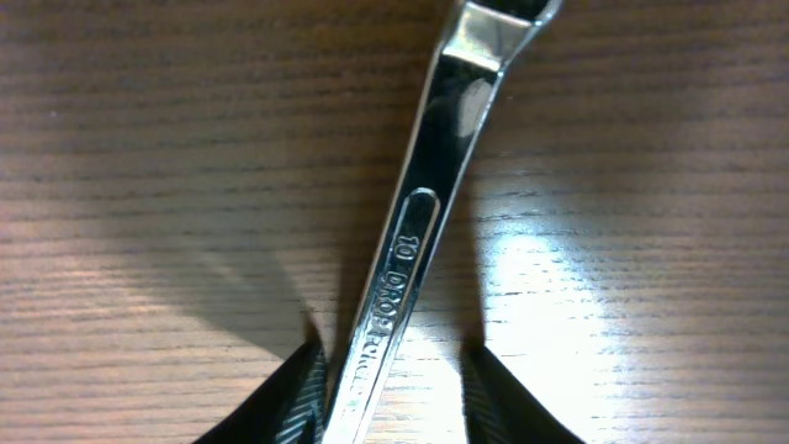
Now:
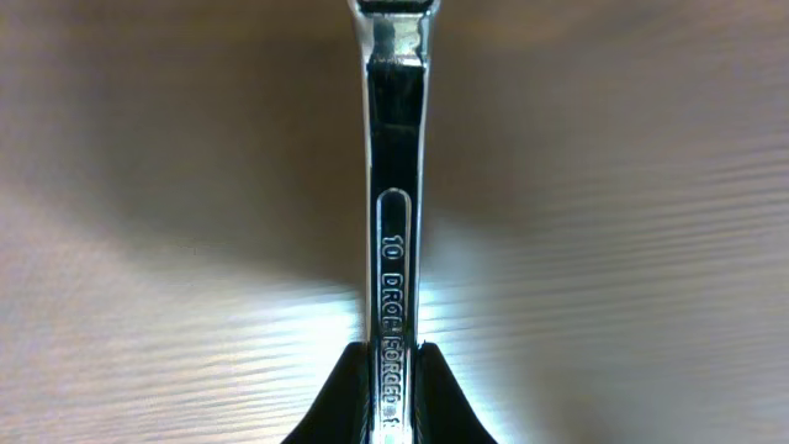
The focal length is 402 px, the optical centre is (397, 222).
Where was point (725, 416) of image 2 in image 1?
out of view
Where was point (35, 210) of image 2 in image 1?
out of view
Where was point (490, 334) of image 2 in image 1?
out of view
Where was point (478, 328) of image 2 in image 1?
out of view
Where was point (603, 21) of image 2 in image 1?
out of view
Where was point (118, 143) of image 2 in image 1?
out of view
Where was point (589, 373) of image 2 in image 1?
out of view
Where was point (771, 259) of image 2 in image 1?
out of view
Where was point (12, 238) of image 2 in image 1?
out of view
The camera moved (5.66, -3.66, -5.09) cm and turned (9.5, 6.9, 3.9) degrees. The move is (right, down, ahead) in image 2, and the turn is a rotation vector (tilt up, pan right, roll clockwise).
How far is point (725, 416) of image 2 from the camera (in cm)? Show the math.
Same point in image 1: out of view, so can't triangulate
Depth ≈ 16.3 cm
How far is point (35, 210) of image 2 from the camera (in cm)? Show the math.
Same point in image 1: out of view, so can't triangulate
Depth ≈ 10.6 cm
